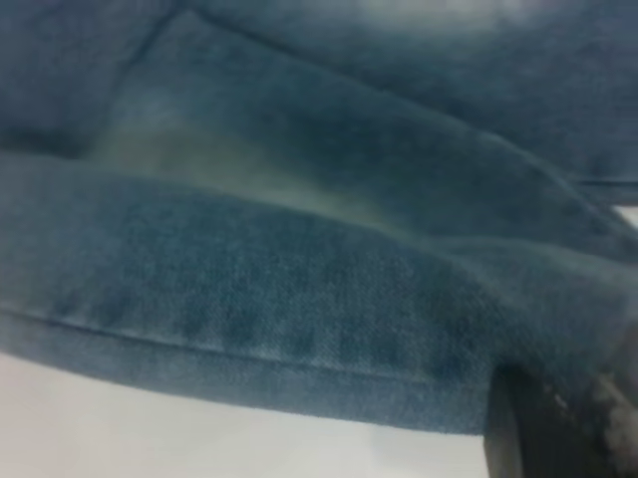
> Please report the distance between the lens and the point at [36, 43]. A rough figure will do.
~0.30 m.
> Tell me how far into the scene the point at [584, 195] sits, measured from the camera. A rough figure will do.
~0.26 m.
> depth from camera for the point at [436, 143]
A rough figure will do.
~0.27 m.
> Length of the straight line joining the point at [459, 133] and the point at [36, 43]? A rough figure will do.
~0.21 m.
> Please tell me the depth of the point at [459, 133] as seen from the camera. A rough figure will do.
~0.27 m.
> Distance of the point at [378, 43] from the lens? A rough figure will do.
~0.29 m.
